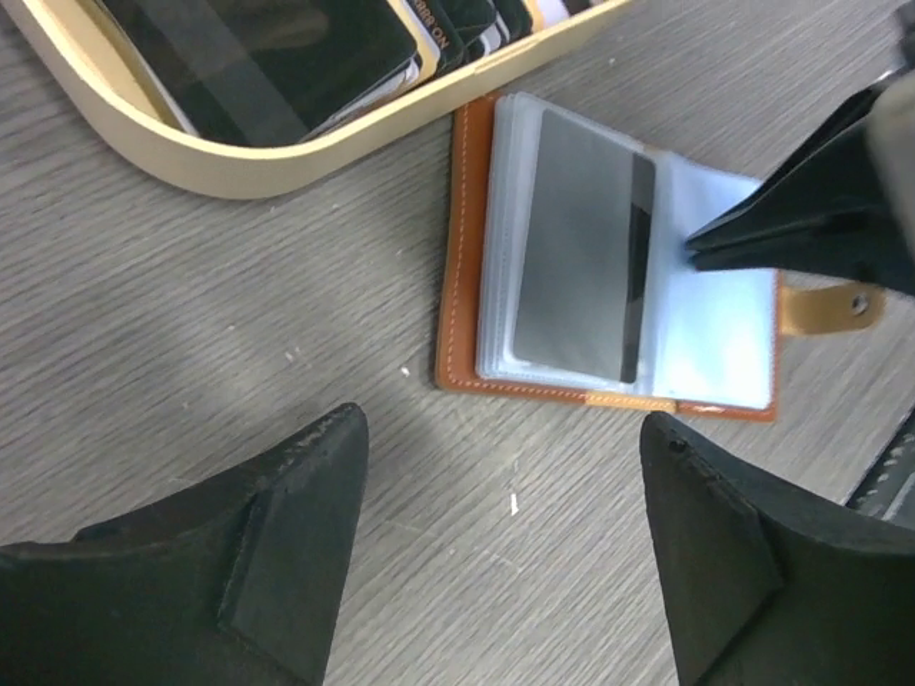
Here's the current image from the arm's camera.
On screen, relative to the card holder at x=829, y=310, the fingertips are lower.
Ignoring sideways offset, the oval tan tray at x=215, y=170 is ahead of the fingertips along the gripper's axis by 36 millimeters.
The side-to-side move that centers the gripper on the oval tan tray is 64 millimeters to the left.
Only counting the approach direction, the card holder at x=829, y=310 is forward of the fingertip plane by 98 millimeters.
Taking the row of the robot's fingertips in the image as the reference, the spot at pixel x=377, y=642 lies below it.
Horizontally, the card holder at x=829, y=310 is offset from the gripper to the right.
